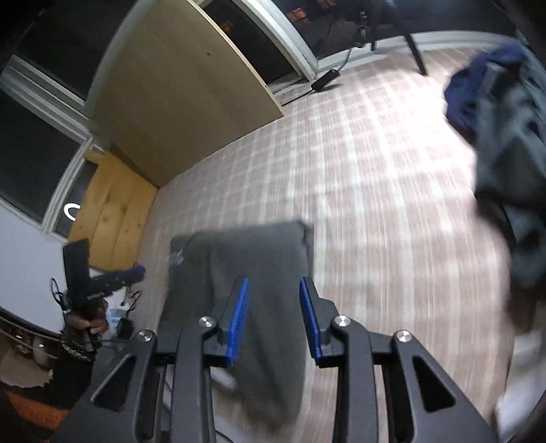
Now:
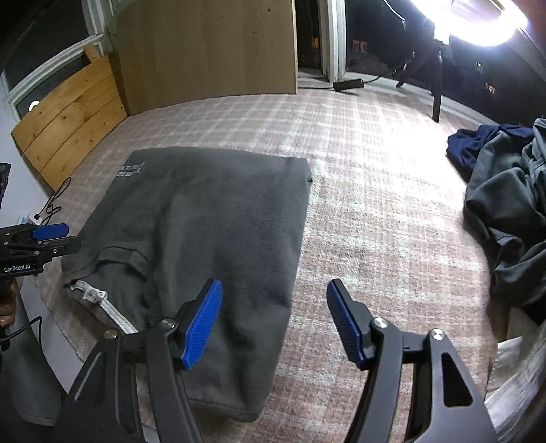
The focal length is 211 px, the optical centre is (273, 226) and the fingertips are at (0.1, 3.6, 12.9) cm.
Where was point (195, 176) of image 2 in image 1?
[225, 259]
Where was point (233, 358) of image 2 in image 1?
[272, 382]
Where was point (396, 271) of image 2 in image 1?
[401, 296]
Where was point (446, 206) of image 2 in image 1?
[453, 198]
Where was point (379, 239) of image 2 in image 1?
[383, 268]
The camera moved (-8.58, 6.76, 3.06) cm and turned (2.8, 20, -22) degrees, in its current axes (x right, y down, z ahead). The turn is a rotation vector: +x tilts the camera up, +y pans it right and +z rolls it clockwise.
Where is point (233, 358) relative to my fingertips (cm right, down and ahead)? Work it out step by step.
In image 1: (272, 382)
Lens distortion: too large to triangulate
Depth by eye ≈ 14.0 cm
Right of the camera ≈ -3.1 cm
Down from the camera ≈ 10.4 cm
From the fingertips = (right, down, depth) − fingertips = (-3.1, 10.4, 14.0) − (0.1, 3.6, 12.9) = (-3.2, 6.8, 1.1) cm
Between the fingers? no
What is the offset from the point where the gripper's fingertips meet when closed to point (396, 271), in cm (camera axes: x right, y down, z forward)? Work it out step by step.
In image 1: (401, 296)
Lens distortion: noticeable, but triangulation still works here
Corrected for the turn = (401, 296) rotated by (-2.8, -20, 22) degrees = (286, 325)
Shift in x = 286 − 396 = -110 px
Pixels from centre = 286 − 273 = 13 px
Depth = (focal length × move right − pixels from centre × move ahead) / shift = (211 × (-8.58) − 13 × 3.06) / (-110) = (-1810.38 − 39.78) / (-110) = -1850.16 / (-110) = 16.8 cm
Right of the camera ≈ 11.3 cm
Down from the camera ≈ 4.2 cm
From the fingertips = (right, down, depth) − fingertips = (11.3, 4.2, 16.8) − (0.1, 3.6, 12.9) = (11.2, 0.6, 3.9) cm
Between the fingers? no
